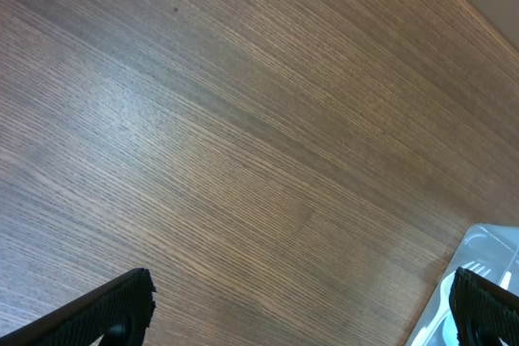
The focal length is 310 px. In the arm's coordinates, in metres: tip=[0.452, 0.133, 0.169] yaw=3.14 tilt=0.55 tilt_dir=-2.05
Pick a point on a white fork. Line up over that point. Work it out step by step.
White fork: pixel (440, 317)
Going straight down, the gripper lands at: (246, 218)
Gap right in the picture ≈ 0.197 m
Gap up in the picture ≈ -0.106 m
Picture right, in the arm's axes = (cos(yaw), sin(yaw)) = (cos(3.14), sin(3.14)) = (-1.000, 0.002)
Picture up, in the arm's axes = (-sin(yaw), cos(yaw)) = (-0.002, -1.000)
Move = gap right · picture right + gap up · picture up = 0.197 · (-1.000, 0.002) + (-0.106) · (-0.002, -1.000) = (-0.197, 0.106) m
Goal = tip + move = (0.452, 0.133) + (-0.197, 0.106) = (0.255, 0.239) m
Length of the move = √((-0.197)² + 0.106²) = 0.224 m
Lined up to begin with (within 0.02 m)? 0.224 ≥ 0.02, so no
